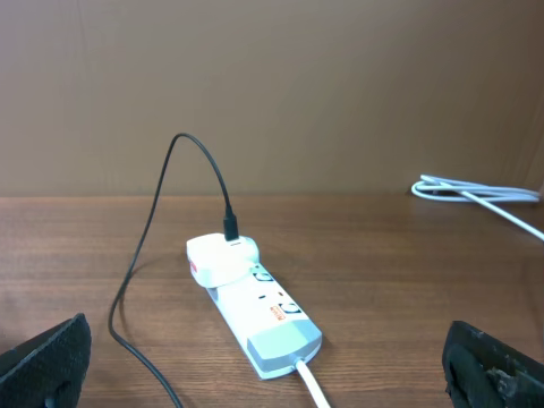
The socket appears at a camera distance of 13.8 in.
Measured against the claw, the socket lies left.
